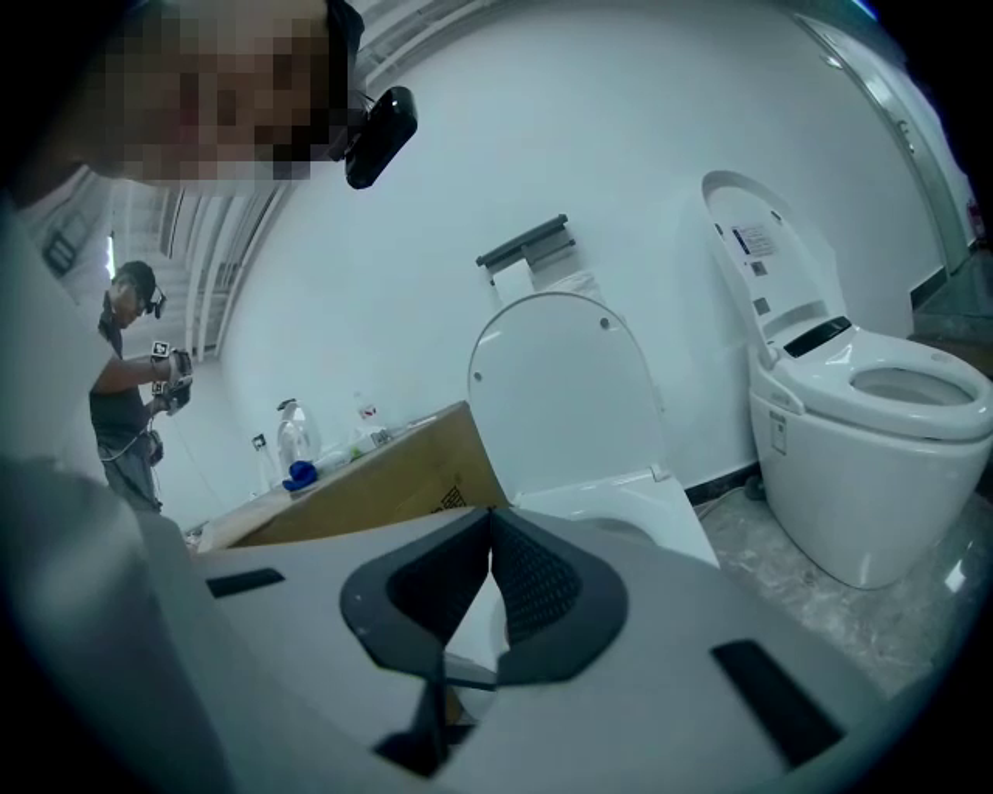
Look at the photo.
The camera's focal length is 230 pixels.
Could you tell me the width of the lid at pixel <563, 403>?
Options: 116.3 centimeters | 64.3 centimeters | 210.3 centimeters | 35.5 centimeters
35.5 centimeters

